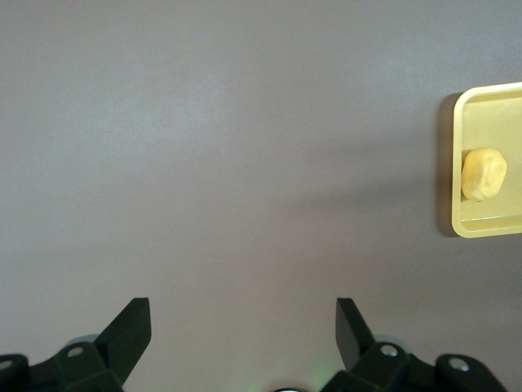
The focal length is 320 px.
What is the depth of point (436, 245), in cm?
58.9
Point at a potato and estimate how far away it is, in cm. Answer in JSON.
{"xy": [483, 173], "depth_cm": 53.4}
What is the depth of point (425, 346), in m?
0.63
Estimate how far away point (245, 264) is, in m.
0.60
